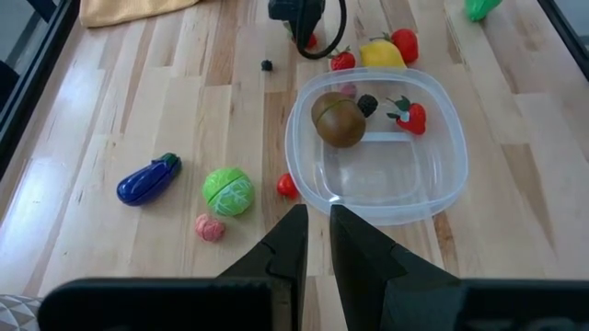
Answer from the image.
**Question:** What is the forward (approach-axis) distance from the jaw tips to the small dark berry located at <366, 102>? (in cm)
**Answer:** 25.2 centimetres

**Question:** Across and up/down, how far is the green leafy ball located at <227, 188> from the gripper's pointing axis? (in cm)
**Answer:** left by 7.8 centimetres, down by 6.3 centimetres

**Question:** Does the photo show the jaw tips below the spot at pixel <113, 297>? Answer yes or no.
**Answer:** no

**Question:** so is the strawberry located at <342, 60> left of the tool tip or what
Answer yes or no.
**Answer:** no

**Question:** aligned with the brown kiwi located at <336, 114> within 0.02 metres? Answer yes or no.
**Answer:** no

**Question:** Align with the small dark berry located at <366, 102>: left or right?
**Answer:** right

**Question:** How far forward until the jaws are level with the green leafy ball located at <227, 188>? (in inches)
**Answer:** 6.7 inches

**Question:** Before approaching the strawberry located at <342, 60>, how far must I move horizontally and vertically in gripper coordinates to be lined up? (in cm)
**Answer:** right by 4.7 centimetres, up by 5.5 centimetres

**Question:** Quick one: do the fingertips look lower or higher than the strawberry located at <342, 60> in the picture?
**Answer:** lower

